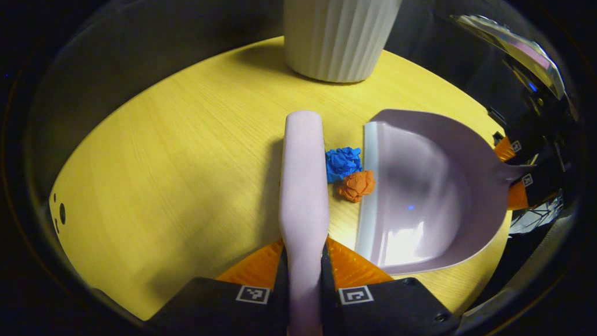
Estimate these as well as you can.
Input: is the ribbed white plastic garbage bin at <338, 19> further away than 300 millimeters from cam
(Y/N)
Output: N
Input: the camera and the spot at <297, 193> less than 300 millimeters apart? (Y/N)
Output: Y
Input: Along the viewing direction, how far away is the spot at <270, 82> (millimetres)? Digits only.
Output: 262
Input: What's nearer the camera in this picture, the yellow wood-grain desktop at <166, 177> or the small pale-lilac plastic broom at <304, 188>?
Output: small pale-lilac plastic broom
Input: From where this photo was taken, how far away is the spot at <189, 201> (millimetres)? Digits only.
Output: 166
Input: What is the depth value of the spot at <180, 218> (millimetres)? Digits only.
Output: 157
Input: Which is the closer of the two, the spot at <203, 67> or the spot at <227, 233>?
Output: spot at <227, 233>
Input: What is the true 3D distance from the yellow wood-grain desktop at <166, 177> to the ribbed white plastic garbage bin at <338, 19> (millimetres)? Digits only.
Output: 296
